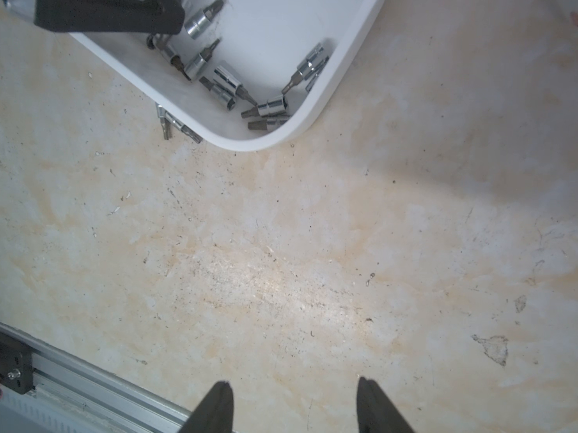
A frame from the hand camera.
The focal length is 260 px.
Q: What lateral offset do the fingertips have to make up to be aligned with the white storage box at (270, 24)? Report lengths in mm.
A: 20 mm to the left
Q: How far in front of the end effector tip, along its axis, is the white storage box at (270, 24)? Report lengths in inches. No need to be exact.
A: about 7 in
